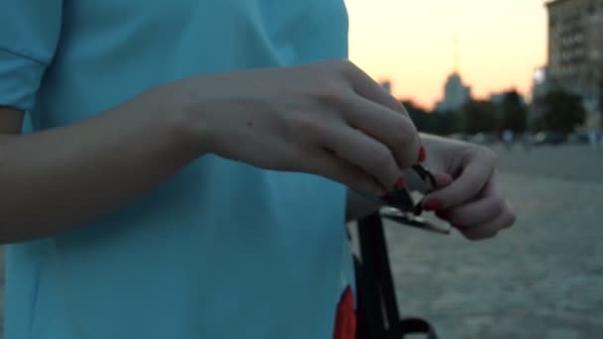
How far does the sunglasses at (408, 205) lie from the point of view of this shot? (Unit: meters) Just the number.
0.746

